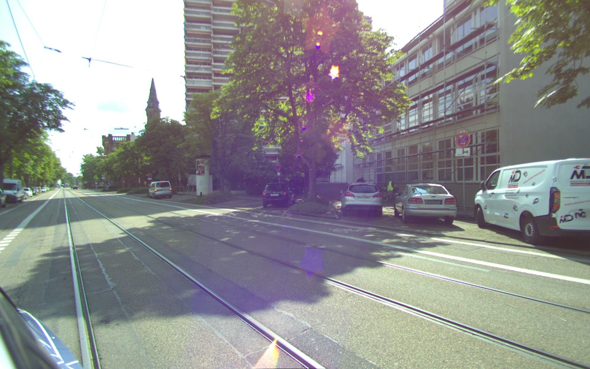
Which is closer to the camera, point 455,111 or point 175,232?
point 175,232

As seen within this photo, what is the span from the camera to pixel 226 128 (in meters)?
29.1

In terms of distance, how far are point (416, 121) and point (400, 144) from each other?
8.62ft

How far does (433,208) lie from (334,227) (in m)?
3.38

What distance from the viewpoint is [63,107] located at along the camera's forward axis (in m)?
29.7

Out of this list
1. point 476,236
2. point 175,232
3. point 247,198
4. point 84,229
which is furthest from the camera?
point 247,198

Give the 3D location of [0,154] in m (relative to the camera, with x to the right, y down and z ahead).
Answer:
(-23.34, -2.29, 24.68)

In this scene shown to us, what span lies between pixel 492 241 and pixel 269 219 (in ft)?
26.2

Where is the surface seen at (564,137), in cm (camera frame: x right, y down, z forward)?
(1459, -237, 1631)

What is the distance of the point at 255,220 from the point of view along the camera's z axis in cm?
1241

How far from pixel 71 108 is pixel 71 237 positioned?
27248 mm

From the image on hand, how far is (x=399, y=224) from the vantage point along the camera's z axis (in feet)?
35.5

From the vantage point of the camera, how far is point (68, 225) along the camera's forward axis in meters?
11.4

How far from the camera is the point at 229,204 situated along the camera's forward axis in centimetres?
2377

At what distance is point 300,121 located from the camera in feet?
66.8

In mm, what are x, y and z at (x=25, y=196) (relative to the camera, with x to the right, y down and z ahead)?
(-35635, 1669, 41250)

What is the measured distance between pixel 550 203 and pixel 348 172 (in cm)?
2708

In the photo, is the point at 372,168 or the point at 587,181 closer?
the point at 587,181

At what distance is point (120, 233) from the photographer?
9115mm

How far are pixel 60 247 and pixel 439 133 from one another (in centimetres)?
2108

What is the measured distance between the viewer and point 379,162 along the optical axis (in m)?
28.5

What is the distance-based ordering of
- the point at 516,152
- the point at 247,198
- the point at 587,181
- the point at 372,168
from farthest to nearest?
the point at 372,168 → the point at 247,198 → the point at 516,152 → the point at 587,181
